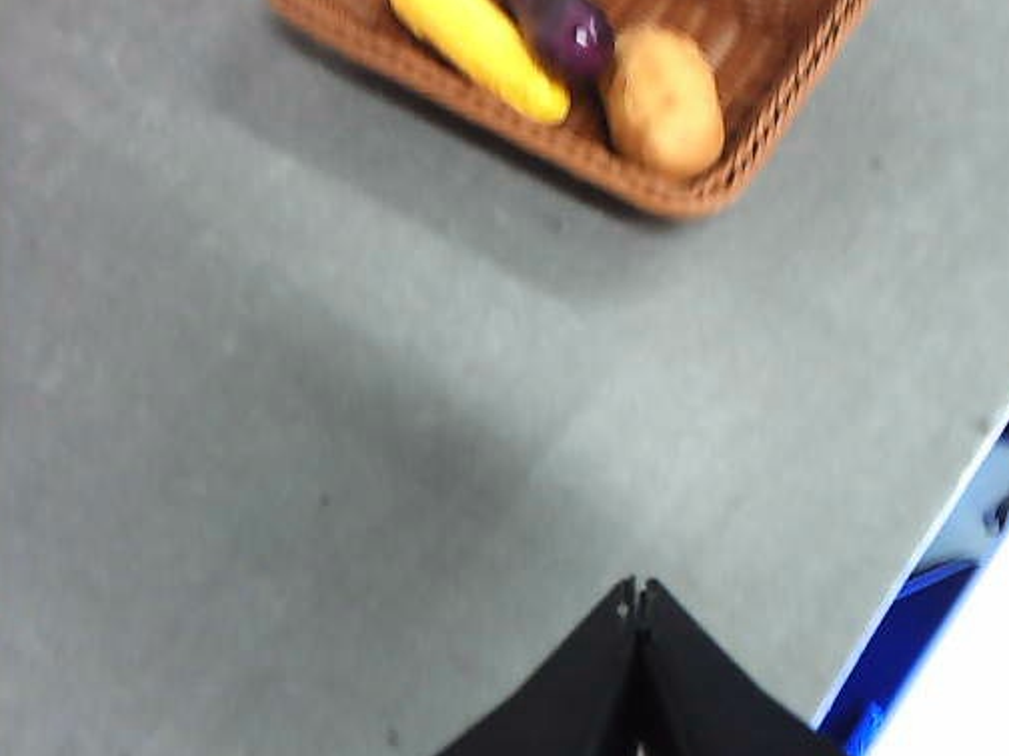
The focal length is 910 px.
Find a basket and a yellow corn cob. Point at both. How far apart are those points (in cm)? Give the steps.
Basket: at (763, 67), depth ≈ 53.2 cm
Yellow corn cob: at (477, 37), depth ≈ 48.4 cm
Gap in the image plane ≈ 15.8 cm
Depth gap = 53.2 − 48.4 = 4.8 cm
Straight-line distance = √(gap in the image plane² + depth gap²) = √(15.8² + 4.8²) = 16.5 cm
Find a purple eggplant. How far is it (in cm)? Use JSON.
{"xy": [559, 21], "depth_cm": 46.6}
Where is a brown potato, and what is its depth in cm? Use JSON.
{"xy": [663, 99], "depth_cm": 45.9}
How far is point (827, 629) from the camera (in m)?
0.424
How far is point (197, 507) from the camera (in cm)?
46.0
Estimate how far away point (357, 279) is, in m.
0.499
